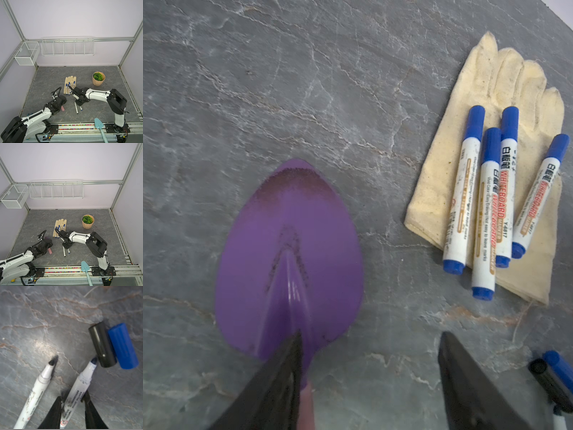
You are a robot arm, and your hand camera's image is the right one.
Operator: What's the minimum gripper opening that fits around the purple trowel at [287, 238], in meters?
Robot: To grasp the purple trowel at [287, 238], the gripper must open about 0.076 m.
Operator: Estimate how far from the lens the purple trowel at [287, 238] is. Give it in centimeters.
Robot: Measured from the camera, the purple trowel at [287, 238] is 12.0 cm away.
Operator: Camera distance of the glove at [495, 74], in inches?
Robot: The glove at [495, 74] sits 9.6 in from the camera.
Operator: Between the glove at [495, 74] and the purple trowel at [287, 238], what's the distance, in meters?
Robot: From the glove at [495, 74] to the purple trowel at [287, 238] it is 0.253 m.
